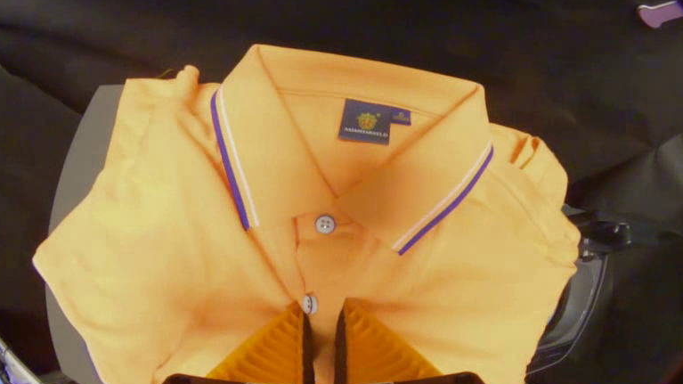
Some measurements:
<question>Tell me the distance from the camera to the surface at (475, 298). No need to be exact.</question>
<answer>Its depth is about 5 in.</answer>
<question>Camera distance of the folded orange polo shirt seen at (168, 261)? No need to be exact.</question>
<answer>Roughly 5 in.</answer>
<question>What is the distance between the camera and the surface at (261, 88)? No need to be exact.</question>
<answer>The surface at (261, 88) sits about 5 in away.</answer>
